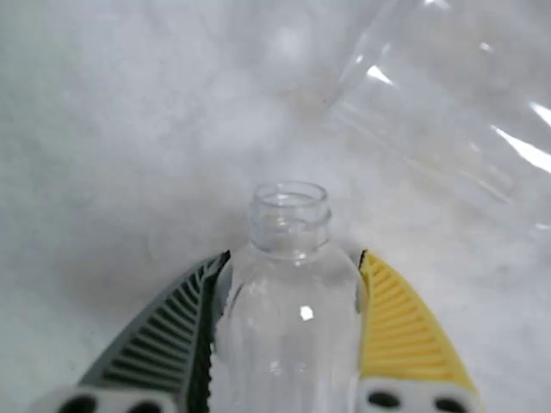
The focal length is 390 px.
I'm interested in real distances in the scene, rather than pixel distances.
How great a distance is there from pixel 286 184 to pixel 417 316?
57mm

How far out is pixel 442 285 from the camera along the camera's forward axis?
0.138 meters

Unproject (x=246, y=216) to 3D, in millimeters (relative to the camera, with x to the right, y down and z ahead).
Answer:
(-10, 3, 132)

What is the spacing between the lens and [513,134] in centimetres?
11.9

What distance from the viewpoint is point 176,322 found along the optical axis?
0.117m

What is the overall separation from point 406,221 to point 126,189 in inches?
3.70

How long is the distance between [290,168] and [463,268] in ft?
0.230

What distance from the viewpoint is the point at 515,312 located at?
0.139 meters

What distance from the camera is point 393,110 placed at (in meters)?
0.118

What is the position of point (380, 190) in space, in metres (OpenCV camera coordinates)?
(0.034, -0.006, 0.128)

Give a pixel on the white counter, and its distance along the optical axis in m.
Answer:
(113, 130), 0.123 m

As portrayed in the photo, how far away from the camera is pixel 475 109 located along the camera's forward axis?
0.118 meters

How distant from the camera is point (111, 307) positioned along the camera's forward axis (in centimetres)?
14.4

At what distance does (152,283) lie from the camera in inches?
5.54

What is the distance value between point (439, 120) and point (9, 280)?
0.156m
